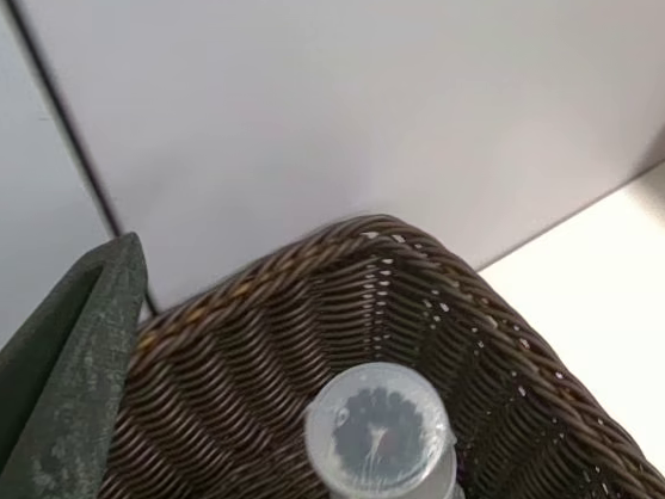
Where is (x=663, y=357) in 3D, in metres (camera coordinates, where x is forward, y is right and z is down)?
(0.398, 0.175, 0.057)

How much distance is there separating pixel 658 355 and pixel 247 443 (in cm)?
21.9

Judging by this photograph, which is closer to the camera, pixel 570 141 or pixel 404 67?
pixel 404 67

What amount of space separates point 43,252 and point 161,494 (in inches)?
5.76

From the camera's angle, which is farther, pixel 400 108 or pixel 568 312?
pixel 568 312

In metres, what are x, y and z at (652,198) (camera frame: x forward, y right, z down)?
(0.464, 0.195, -0.031)

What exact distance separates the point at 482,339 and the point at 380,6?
0.424 ft

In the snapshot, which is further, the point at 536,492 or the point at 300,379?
the point at 300,379

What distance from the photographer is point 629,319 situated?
1.360ft

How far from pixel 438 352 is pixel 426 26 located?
133mm

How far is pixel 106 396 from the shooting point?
0.335 feet

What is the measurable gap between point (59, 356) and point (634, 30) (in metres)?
0.34

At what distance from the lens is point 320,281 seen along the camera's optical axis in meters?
0.33

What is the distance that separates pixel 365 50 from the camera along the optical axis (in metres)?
0.27

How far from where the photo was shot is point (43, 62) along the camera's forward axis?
0.21 metres

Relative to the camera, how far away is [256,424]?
361 millimetres

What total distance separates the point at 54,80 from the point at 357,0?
99 mm

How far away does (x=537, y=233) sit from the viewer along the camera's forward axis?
45.6 centimetres

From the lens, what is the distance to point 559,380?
279 mm

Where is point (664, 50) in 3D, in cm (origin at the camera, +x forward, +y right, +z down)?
(38.8, 16.8, -10.0)

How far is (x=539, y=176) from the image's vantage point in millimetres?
405

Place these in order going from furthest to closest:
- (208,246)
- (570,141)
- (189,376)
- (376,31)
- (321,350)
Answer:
(570,141), (321,350), (189,376), (208,246), (376,31)

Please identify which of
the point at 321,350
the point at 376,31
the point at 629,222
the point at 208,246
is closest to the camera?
the point at 376,31
